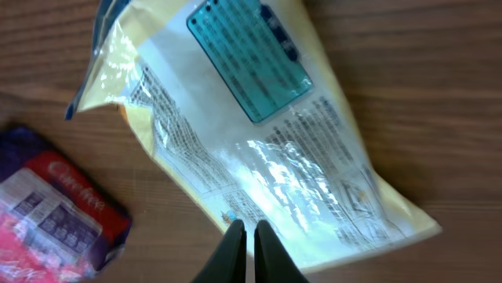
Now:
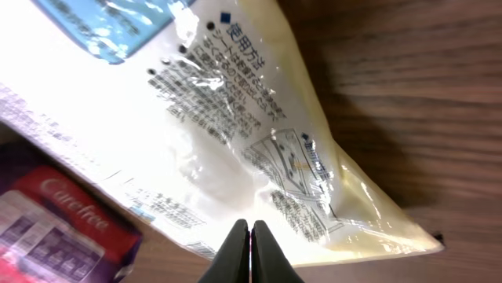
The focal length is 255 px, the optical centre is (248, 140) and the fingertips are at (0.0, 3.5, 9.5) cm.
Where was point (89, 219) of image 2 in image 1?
[89, 199]
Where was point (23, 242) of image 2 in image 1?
[34, 214]
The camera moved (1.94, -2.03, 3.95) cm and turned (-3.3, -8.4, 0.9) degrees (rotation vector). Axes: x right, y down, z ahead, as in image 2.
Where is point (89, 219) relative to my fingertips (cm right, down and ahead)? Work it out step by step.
Same point in image 1: (89, 199)
Lens distortion: small
Without the rotation = (89, 199) rotated by (3.3, 8.4, -0.9) degrees = (139, 182)
Shift in x = 139 − 89 = 50 px
Pixels from centre = 139 − 248 = -109 px
Depth = (focal length × move right − pixels from centre × move ahead) ÷ shift = (255 × 1.94 − (-109) × 3.95) ÷ 50 = (494.7 − (-430.55)) ÷ 50 = 925.25 ÷ 50 = 18.5 cm
Right of the camera ≈ -11.7 cm
Down from the camera ≈ 5.8 cm
From the fingertips = (right, down, depth) − fingertips = (-11.7, 5.8, 18.5) − (0.0, 3.5, 9.5) = (-11.7, 2.3, 9.0) cm
Is that point where the fingertips would close? no
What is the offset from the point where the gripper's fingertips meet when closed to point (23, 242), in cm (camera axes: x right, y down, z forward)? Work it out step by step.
Same point in image 1: (34, 214)
Lens distortion: small
Without the rotation = (34, 214) rotated by (3.3, 8.4, -0.9) degrees = (94, 194)
Shift in x = 94 − 23 = 71 px
Pixels from centre = 94 − 248 = -154 px
Depth = (focal length × move right − pixels from centre × move ahead) ÷ shift = (255 × 1.94 − (-154) × 3.95) ÷ 71 = (494.7 − (-608.3)) ÷ 71 = 1103 ÷ 71 = 15.5 cm
Right of the camera ≈ -13.9 cm
Down from the camera ≈ 6.2 cm
From the fingertips = (right, down, depth) − fingertips = (-13.9, 6.2, 15.5) − (0.0, 3.5, 9.5) = (-13.9, 2.7, 6.0) cm
Is that point where the fingertips would close? no
